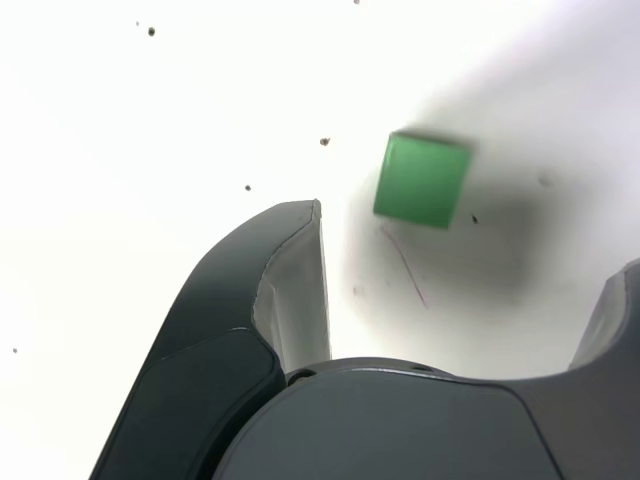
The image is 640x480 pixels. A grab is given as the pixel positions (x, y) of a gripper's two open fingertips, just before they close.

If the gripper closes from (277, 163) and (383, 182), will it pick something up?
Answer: No

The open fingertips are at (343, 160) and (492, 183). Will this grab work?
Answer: Yes

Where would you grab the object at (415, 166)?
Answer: [[361, 163], [472, 185]]

